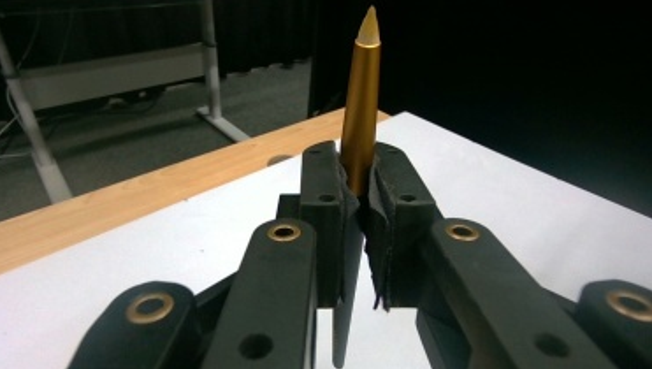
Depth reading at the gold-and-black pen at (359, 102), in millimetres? ~98 mm.
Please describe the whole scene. In the foreground, the two jaws of a black gripper with brass-coloured joints grasp a slender object with a gold upper part and a pointed tip. Beneath them, a white sheet covers much of a wooden tabletop. In the background, light-coloured metal furniture legs stand on a grey floor, and dark areas fill the upper part of the view.
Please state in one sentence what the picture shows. A black robotic gripper holds a slender, pointed, gold-coloured object upright above a white surface.
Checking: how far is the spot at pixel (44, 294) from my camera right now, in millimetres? ~297 mm.
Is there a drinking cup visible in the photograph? No, there is none.
